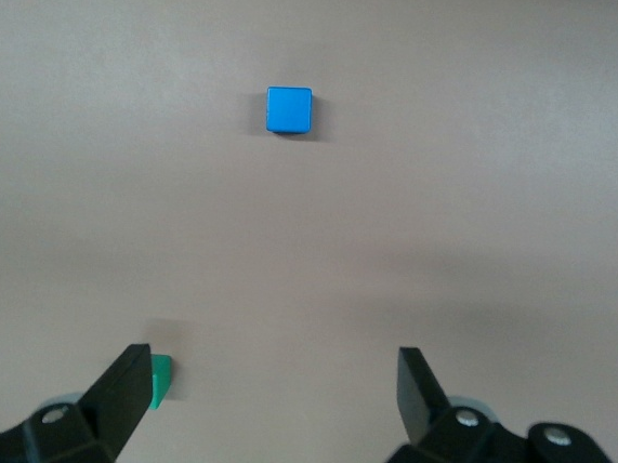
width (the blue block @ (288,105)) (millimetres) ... 51
